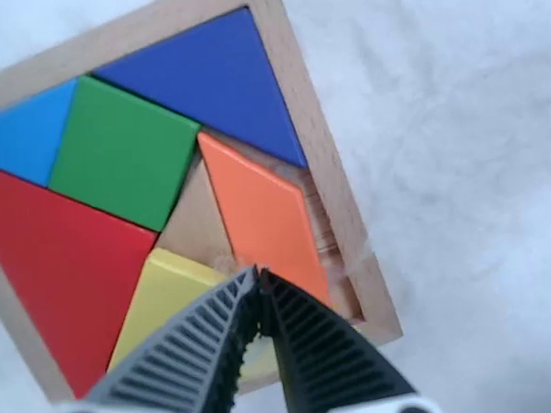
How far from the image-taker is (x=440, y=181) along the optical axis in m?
0.132

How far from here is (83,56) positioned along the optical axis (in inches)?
4.71

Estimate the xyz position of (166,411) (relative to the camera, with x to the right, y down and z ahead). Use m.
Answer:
(-0.020, 0.038, 0.077)

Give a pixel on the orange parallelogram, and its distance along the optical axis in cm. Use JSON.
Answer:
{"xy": [265, 221], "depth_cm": 13.0}

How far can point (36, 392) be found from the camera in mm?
148

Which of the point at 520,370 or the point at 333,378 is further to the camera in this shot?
the point at 520,370

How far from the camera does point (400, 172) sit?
0.432 feet

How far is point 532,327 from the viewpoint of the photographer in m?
0.141

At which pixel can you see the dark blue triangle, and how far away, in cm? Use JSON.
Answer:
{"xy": [214, 78], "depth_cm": 12.2}

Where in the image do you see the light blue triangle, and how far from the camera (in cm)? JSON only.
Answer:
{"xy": [24, 134], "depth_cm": 12.4}

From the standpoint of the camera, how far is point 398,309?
5.53 inches

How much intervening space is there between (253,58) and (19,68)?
0.066 m

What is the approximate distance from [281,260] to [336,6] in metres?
0.078

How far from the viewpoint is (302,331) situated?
0.324 feet

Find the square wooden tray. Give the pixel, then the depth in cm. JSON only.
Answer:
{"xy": [343, 217], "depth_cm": 13.3}

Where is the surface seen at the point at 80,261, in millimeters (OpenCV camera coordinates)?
(-62, 18, 134)

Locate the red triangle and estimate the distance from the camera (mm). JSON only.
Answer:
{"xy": [62, 263], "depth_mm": 134}

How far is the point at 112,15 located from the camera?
12.4 centimetres

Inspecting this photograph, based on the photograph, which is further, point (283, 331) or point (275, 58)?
point (275, 58)

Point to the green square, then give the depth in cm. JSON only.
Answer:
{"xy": [127, 151], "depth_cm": 12.5}

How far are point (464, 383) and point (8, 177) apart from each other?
0.164 m

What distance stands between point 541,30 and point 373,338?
0.359ft
